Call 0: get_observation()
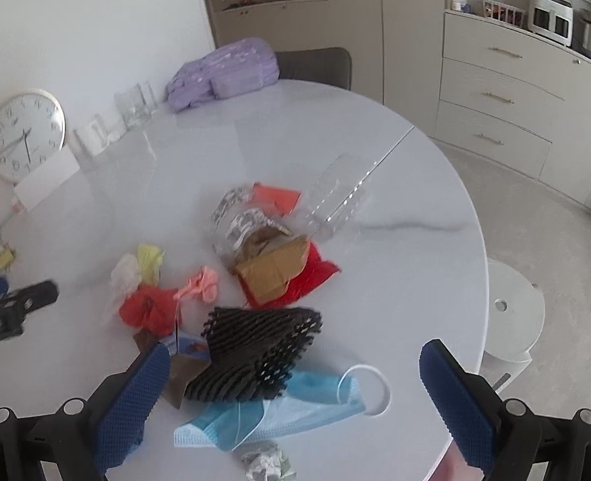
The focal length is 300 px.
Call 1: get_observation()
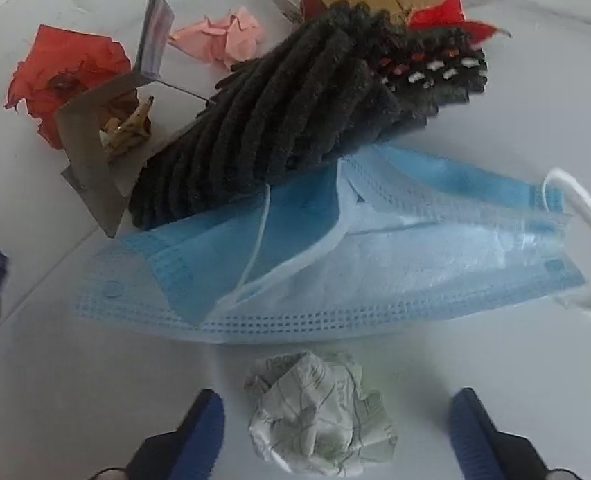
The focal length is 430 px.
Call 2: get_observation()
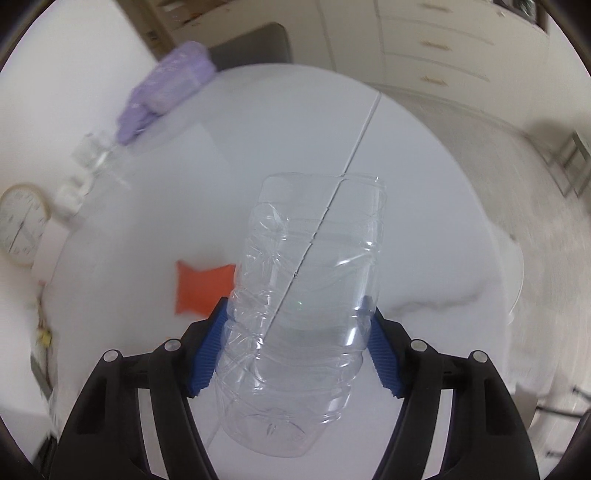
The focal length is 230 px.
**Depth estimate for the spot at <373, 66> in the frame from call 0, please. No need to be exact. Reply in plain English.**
Its depth is about 1761 mm.

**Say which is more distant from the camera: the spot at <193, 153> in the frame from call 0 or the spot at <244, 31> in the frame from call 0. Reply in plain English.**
It would be the spot at <244, 31> in the frame from call 0.

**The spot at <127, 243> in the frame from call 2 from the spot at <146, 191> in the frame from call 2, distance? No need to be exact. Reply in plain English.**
That's roughly 94 mm.

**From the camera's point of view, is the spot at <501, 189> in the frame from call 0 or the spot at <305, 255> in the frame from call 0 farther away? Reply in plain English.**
The spot at <501, 189> in the frame from call 0 is more distant.

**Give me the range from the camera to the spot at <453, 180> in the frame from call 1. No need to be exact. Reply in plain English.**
I'd say 125 mm.

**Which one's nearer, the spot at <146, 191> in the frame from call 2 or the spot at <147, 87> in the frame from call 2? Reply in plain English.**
the spot at <146, 191> in the frame from call 2

